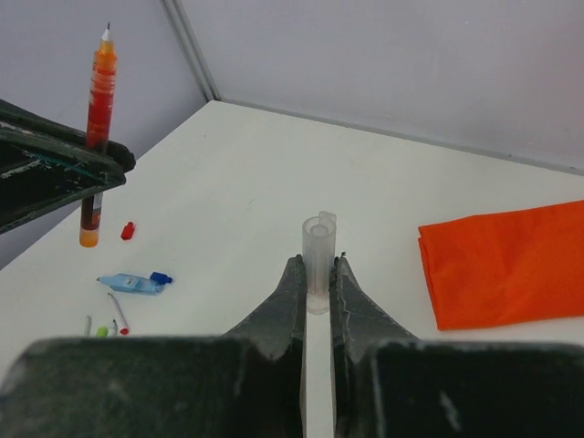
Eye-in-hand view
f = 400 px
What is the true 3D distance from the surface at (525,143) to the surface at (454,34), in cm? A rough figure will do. 21
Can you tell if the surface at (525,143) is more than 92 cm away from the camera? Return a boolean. false
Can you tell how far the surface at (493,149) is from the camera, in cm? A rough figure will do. 63
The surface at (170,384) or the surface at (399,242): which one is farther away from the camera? surface at (399,242)
